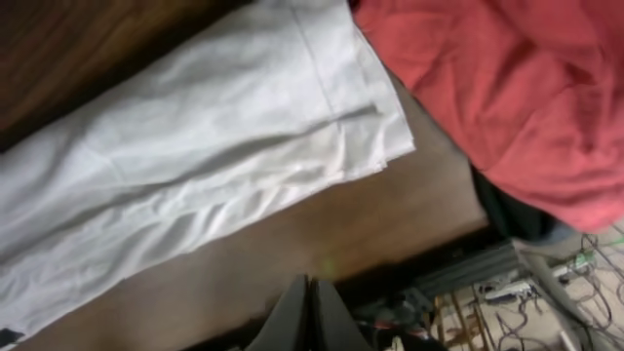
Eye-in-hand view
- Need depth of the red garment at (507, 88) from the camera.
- Close to 19.1 cm.
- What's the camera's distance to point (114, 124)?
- I'd estimate 18.6 cm.
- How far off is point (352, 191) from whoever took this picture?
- Approximately 26.5 cm.
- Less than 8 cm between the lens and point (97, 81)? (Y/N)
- N.
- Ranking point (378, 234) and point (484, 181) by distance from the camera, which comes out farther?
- My answer is point (378, 234).
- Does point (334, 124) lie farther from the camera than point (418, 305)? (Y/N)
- N.
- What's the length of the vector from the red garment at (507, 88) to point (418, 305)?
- Just about 24.3 cm.
